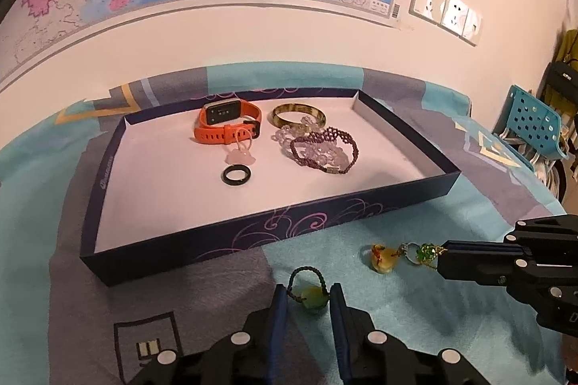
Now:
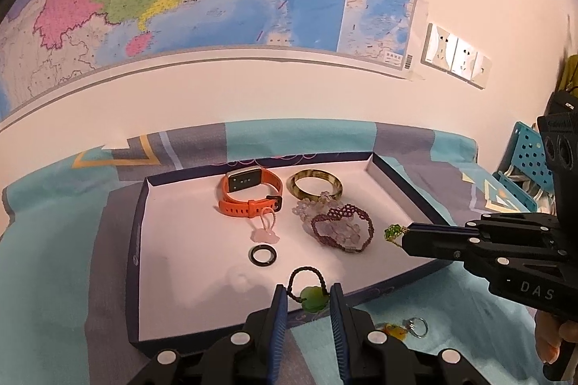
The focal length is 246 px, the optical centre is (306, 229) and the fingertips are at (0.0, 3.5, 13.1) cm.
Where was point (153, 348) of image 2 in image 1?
[108, 267]
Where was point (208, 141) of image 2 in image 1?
[190, 84]
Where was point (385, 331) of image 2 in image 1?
[375, 252]
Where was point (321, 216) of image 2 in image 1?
[300, 138]
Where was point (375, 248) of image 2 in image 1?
[359, 171]
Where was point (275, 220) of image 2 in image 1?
[251, 143]
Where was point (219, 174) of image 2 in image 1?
[197, 108]
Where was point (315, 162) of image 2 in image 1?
[297, 97]
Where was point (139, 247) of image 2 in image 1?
[109, 174]
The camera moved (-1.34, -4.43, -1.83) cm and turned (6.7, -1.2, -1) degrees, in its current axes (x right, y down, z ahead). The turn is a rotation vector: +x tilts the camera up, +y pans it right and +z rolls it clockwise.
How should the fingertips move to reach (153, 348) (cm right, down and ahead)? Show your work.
Match in image 1: (108, 267)
Lens distortion: too large to triangulate
Depth by eye ≈ 11.9 cm
Right of the camera ≈ -9.7 cm
Down from the camera ≈ 7.5 cm
From the fingertips = (right, down, depth) − fingertips = (-9.7, 7.5, 11.9) − (0.0, 3.5, 13.1) = (-9.7, 4.0, -1.2) cm
Between the fingers? no
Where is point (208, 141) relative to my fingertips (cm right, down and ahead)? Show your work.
Match in image 1: (190, 84)
Lens distortion: too large to triangulate
Depth by eye ≈ 30.1 cm
Right of the camera ≈ -13.3 cm
Down from the camera ≈ -12.1 cm
From the fingertips = (right, down, depth) − fingertips = (-13.3, -12.1, 30.1) − (0.0, 3.5, 13.1) = (-13.3, -15.6, 17.0) cm
Between the fingers? no
